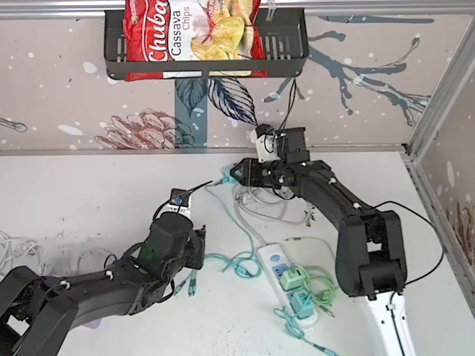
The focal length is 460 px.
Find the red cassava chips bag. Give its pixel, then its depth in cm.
(161, 23), 90.7 cm
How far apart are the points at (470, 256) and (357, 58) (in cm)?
52.7
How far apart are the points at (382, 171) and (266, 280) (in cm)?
48.9
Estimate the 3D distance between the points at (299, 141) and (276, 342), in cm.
41.3
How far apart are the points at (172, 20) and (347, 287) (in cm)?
58.7
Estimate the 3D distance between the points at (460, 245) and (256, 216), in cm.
48.9
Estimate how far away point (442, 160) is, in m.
1.204
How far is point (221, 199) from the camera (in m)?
1.105
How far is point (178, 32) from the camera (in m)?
0.914
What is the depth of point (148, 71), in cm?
93.2
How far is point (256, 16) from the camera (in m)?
0.931
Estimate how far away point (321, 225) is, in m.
1.095
